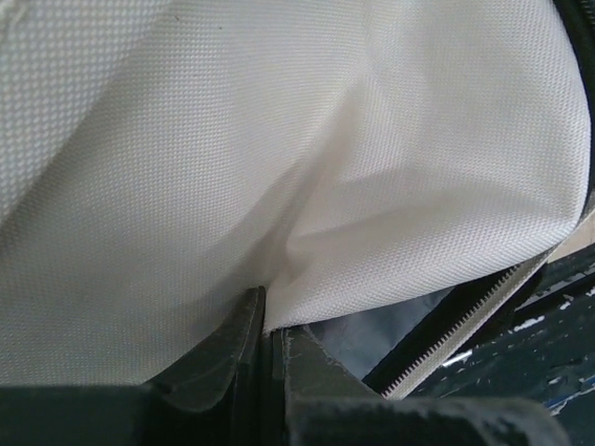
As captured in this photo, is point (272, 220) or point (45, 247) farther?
point (272, 220)

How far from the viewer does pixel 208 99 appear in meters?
0.120

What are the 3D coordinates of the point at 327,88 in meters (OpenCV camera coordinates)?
(0.009, -0.041, 0.140)

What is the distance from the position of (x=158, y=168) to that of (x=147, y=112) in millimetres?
14

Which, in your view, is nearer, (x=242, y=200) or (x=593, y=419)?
(x=242, y=200)

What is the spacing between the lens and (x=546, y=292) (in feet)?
0.776

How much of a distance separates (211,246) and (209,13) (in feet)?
0.207

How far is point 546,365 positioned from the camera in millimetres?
249

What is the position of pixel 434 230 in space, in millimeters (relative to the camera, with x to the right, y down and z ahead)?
(37, 2, 123)

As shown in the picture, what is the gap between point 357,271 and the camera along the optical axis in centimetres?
12.2

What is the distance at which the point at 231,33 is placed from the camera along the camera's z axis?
119 mm

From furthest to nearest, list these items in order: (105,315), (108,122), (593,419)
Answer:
(593,419)
(105,315)
(108,122)

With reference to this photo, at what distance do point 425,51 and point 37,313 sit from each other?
131 mm

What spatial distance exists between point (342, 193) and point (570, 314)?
0.182 meters

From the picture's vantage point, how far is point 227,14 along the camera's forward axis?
11.6 cm

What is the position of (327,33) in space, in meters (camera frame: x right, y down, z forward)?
(0.009, -0.057, 0.135)

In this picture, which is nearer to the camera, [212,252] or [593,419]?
[212,252]

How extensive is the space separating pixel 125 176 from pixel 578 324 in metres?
0.251

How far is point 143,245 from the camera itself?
0.124 metres

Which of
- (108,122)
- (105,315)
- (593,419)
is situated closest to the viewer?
(108,122)

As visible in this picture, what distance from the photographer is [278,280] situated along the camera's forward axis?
14.1 cm

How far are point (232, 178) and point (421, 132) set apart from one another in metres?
0.058

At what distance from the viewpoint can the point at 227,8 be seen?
0.116m
